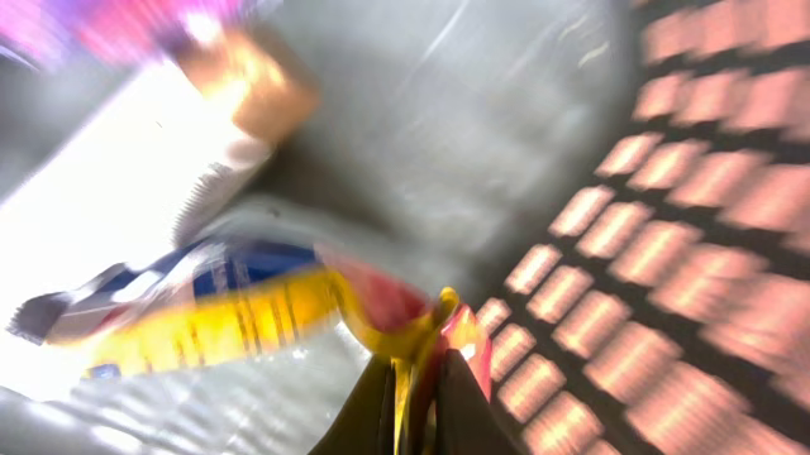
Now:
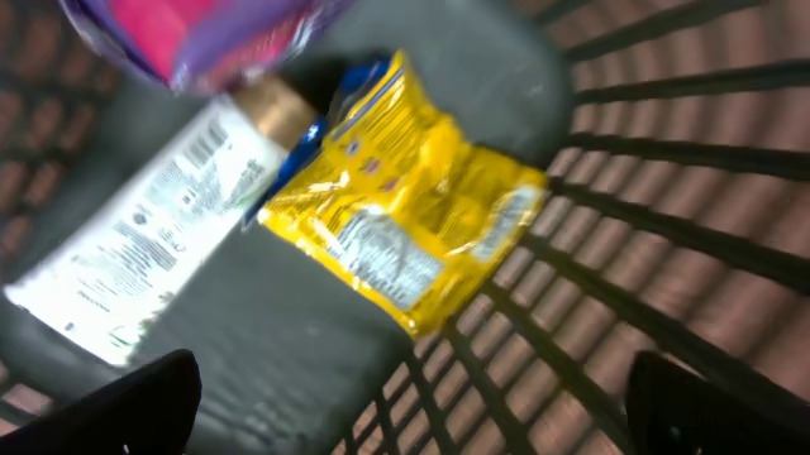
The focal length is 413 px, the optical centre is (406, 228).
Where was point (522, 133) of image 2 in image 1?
[567, 118]
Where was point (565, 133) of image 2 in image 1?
[621, 119]
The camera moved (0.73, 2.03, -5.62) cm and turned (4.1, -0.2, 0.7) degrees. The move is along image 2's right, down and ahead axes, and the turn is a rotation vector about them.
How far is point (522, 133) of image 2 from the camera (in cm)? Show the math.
In image 1: (567, 118)
Lens distortion: small
With the camera's turn undone = (567, 118) rotated by (-4.1, 0.2, -0.7) degrees = (565, 147)
Shift in x = 565 - 522 = 43 px
Pixels from centre = 565 - 406 = 159 px
Depth = (focal length × move right - pixels from centre × move ahead) / shift = (413 × 0.73 - 159 × (-5.62)) / 43 = (301.49 - (-893.58)) / 43 = 1195.07 / 43 = 27.8 cm
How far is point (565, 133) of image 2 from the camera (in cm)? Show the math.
In image 1: (621, 119)
Lens distortion: small
With the camera's turn undone = (621, 119) rotated by (-4.1, 0.2, -0.7) degrees = (618, 147)
Shift in x = 618 - 565 = 53 px
Pixels from centre = 618 - 406 = 212 px
Depth = (focal length × move right - pixels from centre × move ahead) / shift = (413 × 0.73 - 212 × (-5.62)) / 53 = (301.49 - (-1191.44)) / 53 = 1492.93 / 53 = 28.2 cm
